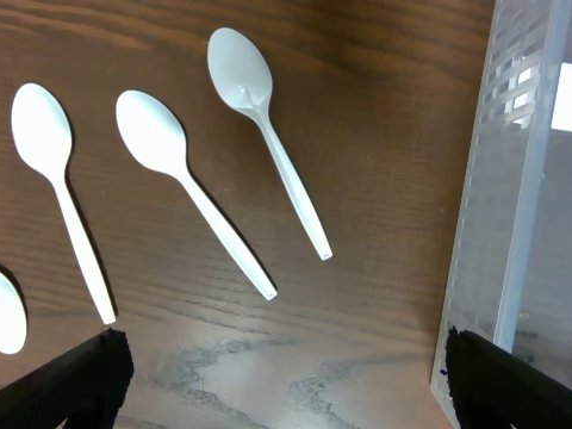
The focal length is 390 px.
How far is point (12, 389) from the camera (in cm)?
6.4
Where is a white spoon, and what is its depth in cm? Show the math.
Position in the image: (41, 130)
Edge pixels: (25, 84), (105, 323)
Size in the image = sqrt((105 - 25)**2 + (323 - 84)**2) = 252 px
Actual size ~ 16.8 cm
Depth = focal length * actual size / size in the image = 390 * 16.8 / 252 = 26.0 cm
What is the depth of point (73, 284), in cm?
25.9
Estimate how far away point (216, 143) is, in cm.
25.8
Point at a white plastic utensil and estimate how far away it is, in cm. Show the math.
Position in the image: (240, 72)
Edge pixels: (218, 30), (330, 255)
Size in the image = sqrt((330 - 218)**2 + (255 - 30)**2) = 251 px
Actual size ~ 16.7 cm
Depth = focal length * actual size / size in the image = 390 * 16.7 / 251 = 25.9 cm
